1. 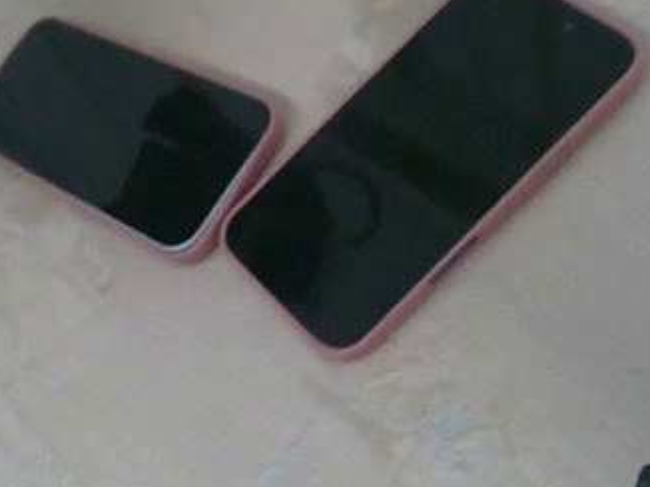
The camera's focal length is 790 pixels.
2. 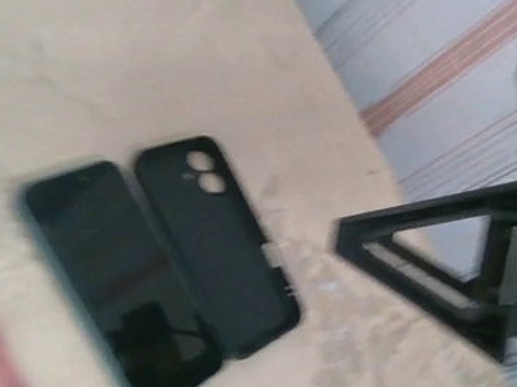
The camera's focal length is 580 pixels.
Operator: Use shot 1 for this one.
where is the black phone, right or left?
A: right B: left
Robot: B
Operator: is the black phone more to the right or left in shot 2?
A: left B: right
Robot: A
